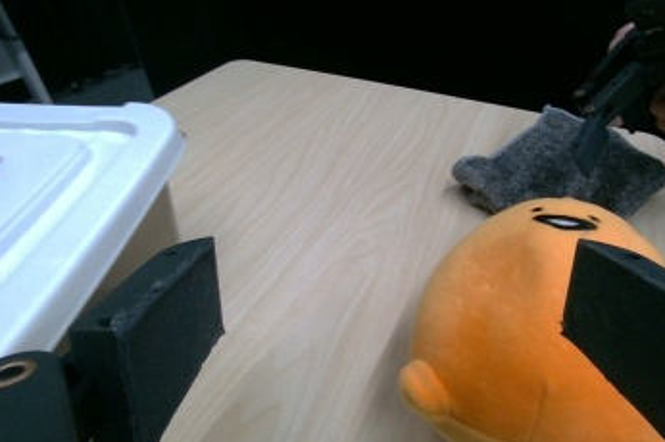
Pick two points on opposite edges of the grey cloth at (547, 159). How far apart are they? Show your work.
Real size ≈ 18.2 cm
Edges: (462, 157), (662, 163)
Size in pixels = sqrt((662 - 462)^2 + (163 - 157)^2) = 200 px
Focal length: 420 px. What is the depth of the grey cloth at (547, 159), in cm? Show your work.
Distance = focal length * real size / size in pixels = 420 * 18.2 / 200 = 38.2 cm
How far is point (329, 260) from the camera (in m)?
0.322
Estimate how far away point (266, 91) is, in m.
0.558
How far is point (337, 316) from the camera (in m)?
0.283
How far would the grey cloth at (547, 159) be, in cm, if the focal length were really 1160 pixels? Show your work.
Distance = focal length * real size / size in pixels = 1160 * 18.2 / 200 = 105.6 cm
